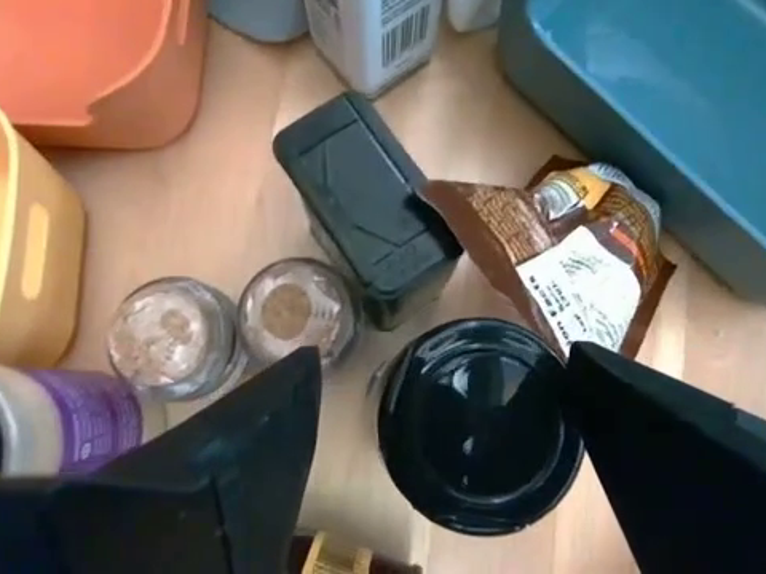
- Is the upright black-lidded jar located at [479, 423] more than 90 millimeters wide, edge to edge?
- No.
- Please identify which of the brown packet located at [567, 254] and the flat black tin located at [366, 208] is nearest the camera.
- The flat black tin.
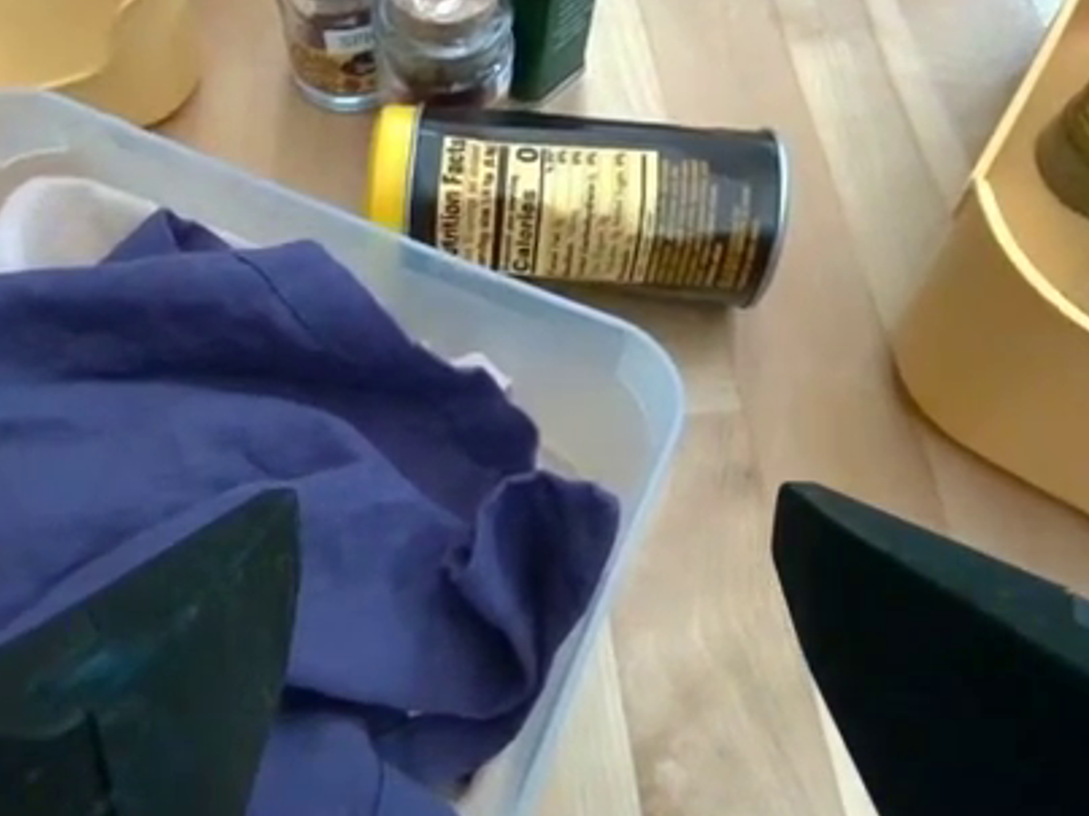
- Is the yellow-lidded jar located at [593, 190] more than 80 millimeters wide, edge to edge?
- No.
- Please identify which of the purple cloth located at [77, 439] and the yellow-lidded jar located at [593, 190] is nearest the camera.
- The purple cloth.
